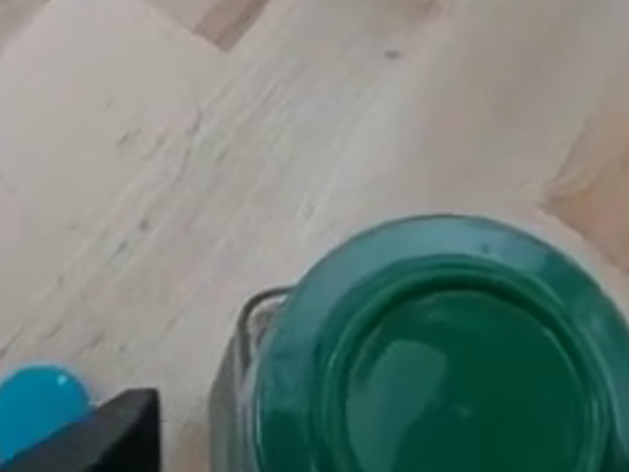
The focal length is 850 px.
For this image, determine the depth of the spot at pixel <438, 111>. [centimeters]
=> The spot at pixel <438, 111> sits 22.4 centimeters from the camera.
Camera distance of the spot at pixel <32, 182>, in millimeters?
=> The spot at pixel <32, 182> sits 199 millimeters from the camera.
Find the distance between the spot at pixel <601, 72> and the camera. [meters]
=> From where the picture was taken, the spot at pixel <601, 72> is about 0.237 meters away.
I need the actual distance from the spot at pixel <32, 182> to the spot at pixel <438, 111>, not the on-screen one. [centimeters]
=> The actual distance between the spot at pixel <32, 182> and the spot at pixel <438, 111> is close to 10.3 centimeters.
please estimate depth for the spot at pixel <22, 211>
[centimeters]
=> The spot at pixel <22, 211> appears at a camera distance of 19.6 centimeters.
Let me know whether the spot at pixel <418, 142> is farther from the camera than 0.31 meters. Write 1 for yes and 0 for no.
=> 0
